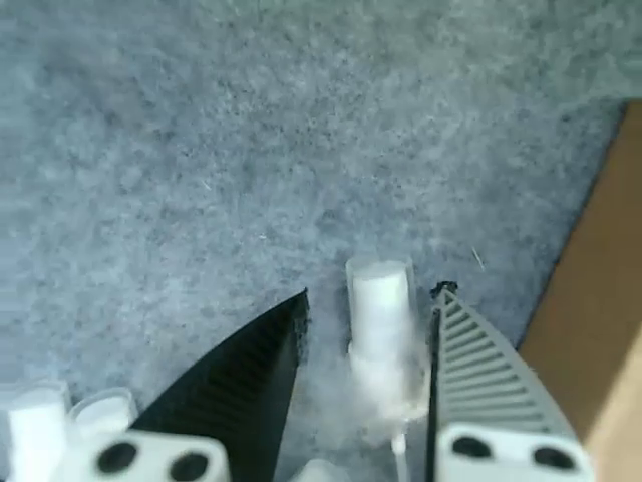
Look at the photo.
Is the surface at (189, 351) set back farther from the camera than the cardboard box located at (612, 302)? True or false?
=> True.
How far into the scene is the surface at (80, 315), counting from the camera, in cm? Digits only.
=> 13.5
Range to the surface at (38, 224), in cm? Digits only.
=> 12.9
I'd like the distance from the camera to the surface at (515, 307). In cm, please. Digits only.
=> 13.2
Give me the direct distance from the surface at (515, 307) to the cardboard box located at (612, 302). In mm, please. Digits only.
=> 34
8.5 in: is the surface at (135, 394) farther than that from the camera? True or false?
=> False.
